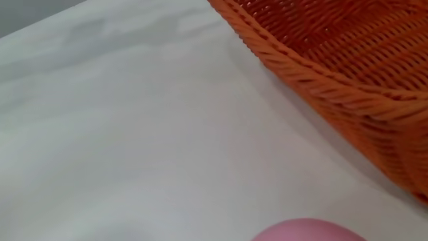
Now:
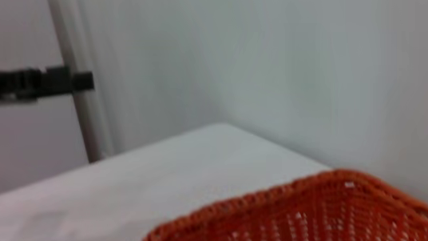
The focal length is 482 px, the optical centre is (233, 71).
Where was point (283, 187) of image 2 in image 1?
out of view
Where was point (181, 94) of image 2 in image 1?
out of view
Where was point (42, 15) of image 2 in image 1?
out of view
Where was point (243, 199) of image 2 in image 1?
out of view
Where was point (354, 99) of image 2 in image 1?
out of view
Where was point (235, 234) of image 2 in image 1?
out of view
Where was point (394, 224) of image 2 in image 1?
out of view
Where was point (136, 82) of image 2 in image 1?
out of view
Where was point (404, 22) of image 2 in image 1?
out of view
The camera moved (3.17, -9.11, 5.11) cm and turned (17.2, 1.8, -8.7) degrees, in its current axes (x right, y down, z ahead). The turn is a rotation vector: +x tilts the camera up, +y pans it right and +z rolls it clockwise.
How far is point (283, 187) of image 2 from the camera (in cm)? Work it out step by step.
Match in image 1: out of view, so can't triangulate
Depth: about 44.5 cm
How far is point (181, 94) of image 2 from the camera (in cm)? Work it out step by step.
Match in image 1: out of view, so can't triangulate
Depth: about 101.1 cm
